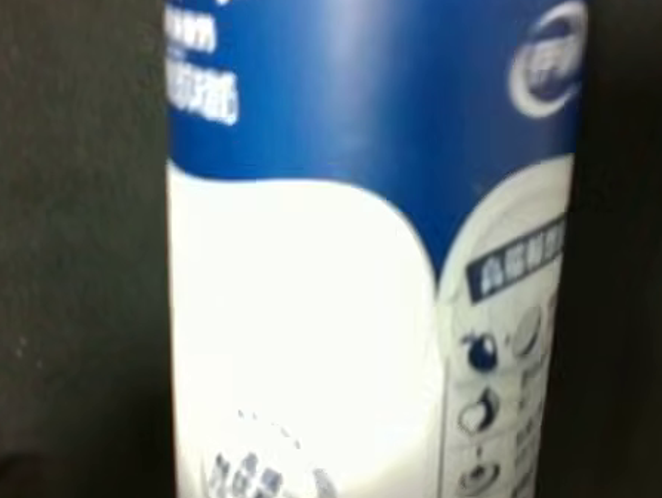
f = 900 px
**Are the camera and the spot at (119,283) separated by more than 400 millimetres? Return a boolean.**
False

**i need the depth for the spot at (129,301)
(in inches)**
About 5.9 inches.

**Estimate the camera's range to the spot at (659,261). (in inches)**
About 6.3 inches.

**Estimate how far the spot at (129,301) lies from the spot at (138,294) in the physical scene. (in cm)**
About 0.2 centimetres.

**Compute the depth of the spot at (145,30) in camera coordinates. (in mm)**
About 137 millimetres.

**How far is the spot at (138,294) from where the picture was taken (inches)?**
About 5.9 inches.

